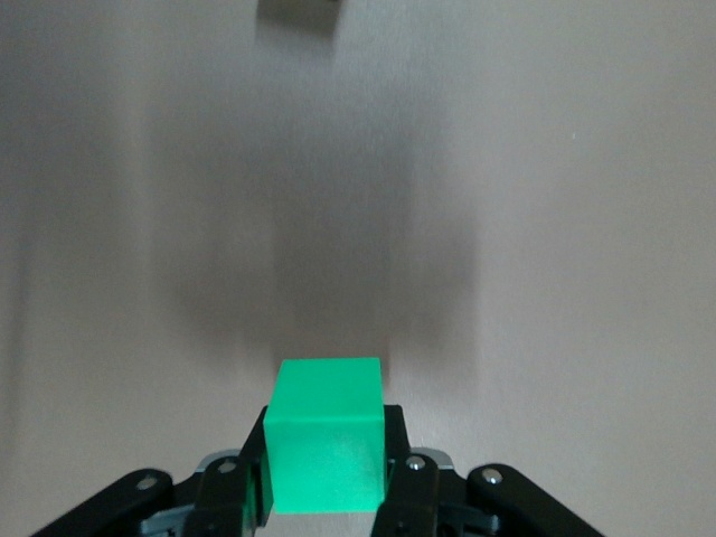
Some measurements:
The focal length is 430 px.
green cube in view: Yes.
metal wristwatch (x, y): Not in view.
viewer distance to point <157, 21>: 18.7 cm.
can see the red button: No.
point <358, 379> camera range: 15.0 cm.
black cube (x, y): Not in view.
